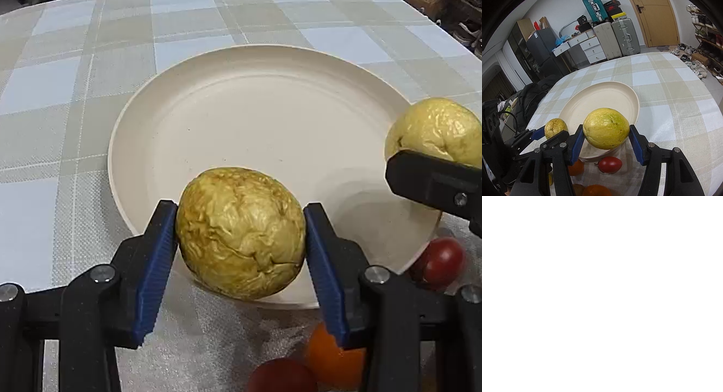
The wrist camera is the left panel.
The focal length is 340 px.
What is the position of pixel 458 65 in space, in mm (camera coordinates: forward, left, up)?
(343, -287, 153)

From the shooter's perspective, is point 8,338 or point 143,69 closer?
point 8,338

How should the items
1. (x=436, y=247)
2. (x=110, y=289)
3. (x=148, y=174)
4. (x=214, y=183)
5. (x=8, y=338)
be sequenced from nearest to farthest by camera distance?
(x=8, y=338)
(x=110, y=289)
(x=214, y=183)
(x=436, y=247)
(x=148, y=174)

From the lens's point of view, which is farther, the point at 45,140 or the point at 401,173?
the point at 45,140

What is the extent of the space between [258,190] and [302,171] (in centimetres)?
15.3

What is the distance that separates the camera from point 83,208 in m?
0.22

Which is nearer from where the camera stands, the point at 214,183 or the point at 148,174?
the point at 214,183

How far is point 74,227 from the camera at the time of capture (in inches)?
8.43

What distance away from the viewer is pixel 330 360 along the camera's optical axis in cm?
14.2

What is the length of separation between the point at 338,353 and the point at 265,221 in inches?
3.61

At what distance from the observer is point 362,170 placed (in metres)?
0.25

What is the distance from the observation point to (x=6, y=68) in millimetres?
323

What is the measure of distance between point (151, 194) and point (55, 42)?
0.981 ft

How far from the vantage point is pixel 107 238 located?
0.21m

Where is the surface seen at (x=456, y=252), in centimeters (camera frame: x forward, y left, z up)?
(18.1, -13.7, -4.4)

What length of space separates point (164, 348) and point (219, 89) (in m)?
0.22

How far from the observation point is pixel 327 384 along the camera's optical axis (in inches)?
5.85

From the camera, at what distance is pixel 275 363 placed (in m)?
0.15

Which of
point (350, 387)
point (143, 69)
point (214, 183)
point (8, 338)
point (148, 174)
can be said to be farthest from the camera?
point (143, 69)

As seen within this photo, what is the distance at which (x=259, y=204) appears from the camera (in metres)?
0.10

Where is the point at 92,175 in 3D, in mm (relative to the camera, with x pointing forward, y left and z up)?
(241, 114, 12)

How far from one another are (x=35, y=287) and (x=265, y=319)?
14.7cm

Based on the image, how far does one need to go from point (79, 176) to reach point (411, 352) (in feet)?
0.81
